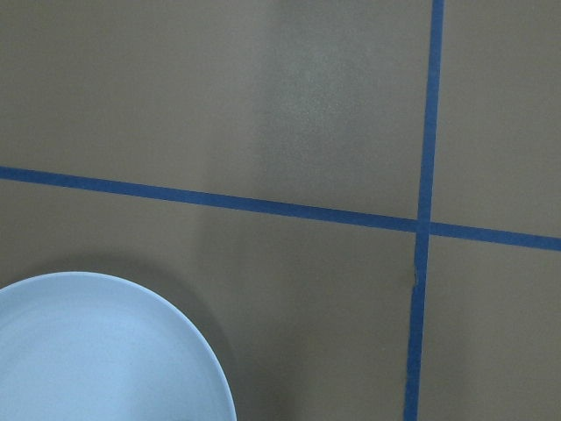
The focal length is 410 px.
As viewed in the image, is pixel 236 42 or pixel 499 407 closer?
pixel 499 407

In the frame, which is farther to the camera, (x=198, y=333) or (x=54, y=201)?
(x=54, y=201)

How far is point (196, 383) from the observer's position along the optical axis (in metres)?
0.285

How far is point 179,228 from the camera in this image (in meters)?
0.314

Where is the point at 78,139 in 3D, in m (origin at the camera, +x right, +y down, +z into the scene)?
(-0.164, -0.057, 0.328)

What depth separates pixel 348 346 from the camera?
0.297 metres

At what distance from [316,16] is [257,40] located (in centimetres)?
5.5

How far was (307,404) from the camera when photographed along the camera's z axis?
0.289 meters

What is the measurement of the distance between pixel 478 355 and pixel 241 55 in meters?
0.299

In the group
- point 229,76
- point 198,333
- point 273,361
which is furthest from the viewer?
point 229,76

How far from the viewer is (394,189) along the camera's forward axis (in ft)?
1.048

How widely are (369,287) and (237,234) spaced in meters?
0.108

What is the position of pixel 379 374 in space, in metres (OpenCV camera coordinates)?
(0.071, 0.119, 0.293)

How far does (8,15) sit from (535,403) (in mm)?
524

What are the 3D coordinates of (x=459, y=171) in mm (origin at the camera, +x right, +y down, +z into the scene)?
(142, -30, 322)

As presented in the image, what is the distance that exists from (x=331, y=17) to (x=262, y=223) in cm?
18.8

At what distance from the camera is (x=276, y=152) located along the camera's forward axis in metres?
0.326

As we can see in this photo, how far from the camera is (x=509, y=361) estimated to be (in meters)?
0.294

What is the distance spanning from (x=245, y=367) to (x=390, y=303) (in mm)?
117

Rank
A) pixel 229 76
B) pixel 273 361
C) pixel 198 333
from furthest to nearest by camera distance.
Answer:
pixel 229 76
pixel 273 361
pixel 198 333

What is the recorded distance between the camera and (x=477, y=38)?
13.53 inches

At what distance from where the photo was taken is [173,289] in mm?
305

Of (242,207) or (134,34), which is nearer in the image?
(242,207)
